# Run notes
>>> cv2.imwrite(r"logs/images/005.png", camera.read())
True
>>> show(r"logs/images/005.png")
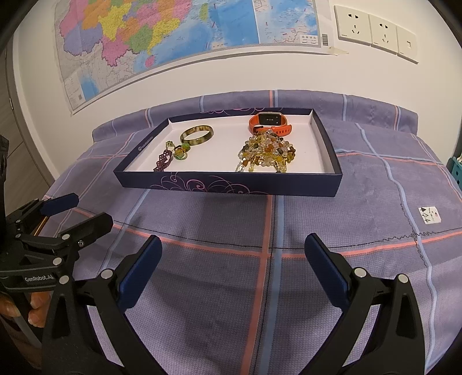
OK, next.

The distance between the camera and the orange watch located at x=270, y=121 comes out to 299 mm.
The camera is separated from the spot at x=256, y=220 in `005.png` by 166 mm.
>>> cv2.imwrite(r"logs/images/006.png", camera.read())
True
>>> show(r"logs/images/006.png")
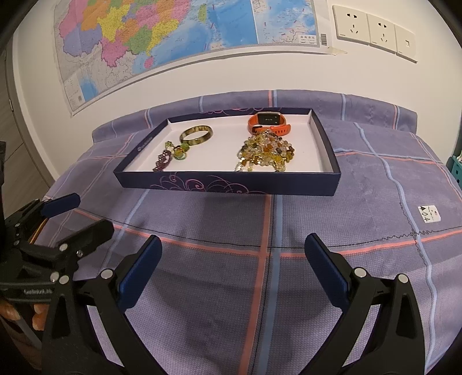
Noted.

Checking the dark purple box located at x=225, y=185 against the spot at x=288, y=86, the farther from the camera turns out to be the spot at x=288, y=86.
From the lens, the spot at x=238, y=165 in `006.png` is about 232 mm away.
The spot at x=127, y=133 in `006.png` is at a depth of 473 mm.
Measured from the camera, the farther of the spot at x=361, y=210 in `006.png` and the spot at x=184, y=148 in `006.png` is the spot at x=184, y=148 in `006.png`.
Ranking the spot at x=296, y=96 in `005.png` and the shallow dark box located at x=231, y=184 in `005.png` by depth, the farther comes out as the spot at x=296, y=96 in `005.png`.
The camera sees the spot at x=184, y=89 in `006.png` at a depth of 393 mm.
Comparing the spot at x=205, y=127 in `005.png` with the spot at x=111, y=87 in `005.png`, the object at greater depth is the spot at x=111, y=87 in `005.png`.
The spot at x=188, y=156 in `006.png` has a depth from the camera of 271 mm.
